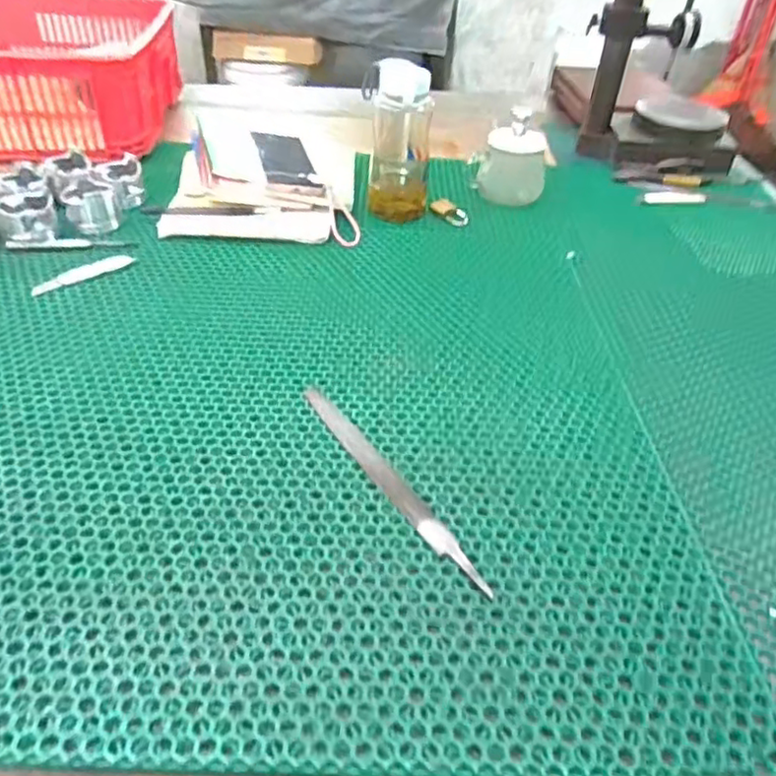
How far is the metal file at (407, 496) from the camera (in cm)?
49.8
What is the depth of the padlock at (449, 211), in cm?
87.2
